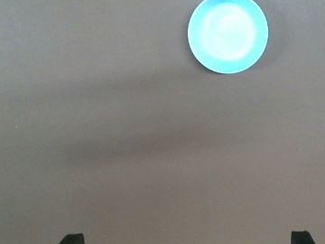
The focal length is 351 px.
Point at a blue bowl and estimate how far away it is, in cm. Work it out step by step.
Location: (228, 32)
Opposite edges: (187, 32), (268, 32)
Size in pixels = 268 - 187 = 81 px
Actual size ≈ 12.4 cm
Distance = focal length × actual size / size in pixels = 351 × 12.4 / 81 = 53.7 cm
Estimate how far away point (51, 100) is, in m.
0.598
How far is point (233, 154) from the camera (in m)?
0.612
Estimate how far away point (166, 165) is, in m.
0.620
